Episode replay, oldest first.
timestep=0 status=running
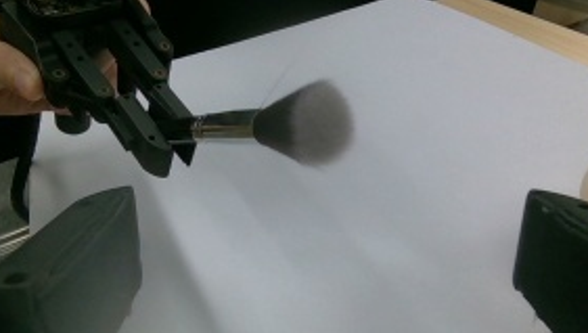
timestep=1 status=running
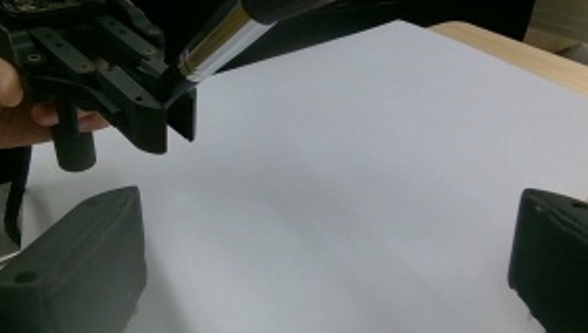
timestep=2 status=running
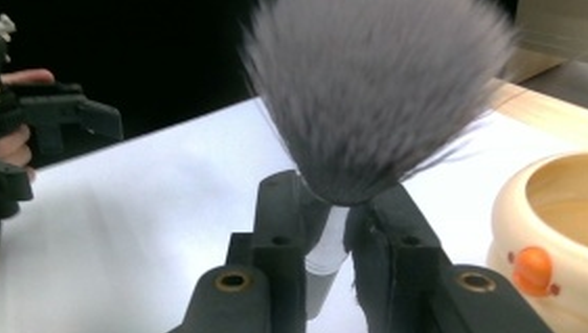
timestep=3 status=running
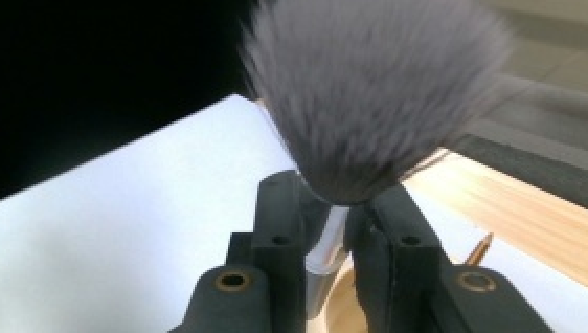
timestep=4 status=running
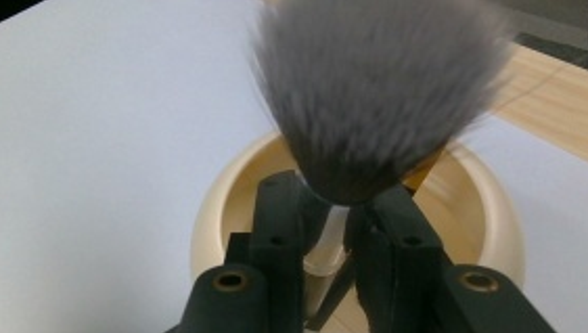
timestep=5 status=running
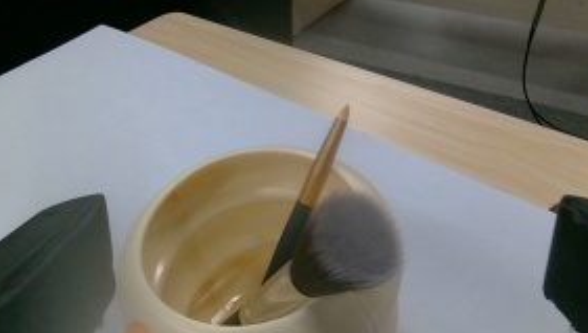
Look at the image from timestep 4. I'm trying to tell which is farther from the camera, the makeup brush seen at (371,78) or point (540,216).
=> point (540,216)
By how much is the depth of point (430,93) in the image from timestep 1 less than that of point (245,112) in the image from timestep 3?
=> 140mm
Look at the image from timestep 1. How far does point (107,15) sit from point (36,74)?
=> about 62mm
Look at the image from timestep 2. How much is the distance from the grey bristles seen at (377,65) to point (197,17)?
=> about 867mm
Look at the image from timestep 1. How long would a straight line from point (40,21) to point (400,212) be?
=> about 248mm
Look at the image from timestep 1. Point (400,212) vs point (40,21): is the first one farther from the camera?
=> yes
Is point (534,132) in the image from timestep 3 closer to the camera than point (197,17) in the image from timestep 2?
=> no
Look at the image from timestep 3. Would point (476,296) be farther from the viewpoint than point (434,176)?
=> no
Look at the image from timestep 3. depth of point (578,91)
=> about 1328mm
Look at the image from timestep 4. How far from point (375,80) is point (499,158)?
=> about 224mm
